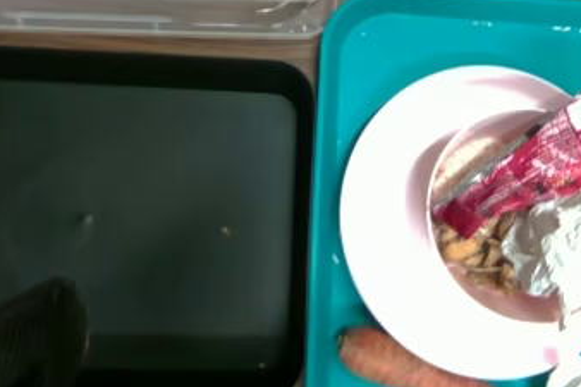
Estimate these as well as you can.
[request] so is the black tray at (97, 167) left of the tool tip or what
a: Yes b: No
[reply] a
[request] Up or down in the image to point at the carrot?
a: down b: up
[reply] a
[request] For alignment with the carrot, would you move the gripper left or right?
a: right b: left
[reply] a
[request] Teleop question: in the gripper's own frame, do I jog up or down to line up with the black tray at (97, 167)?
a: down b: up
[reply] a
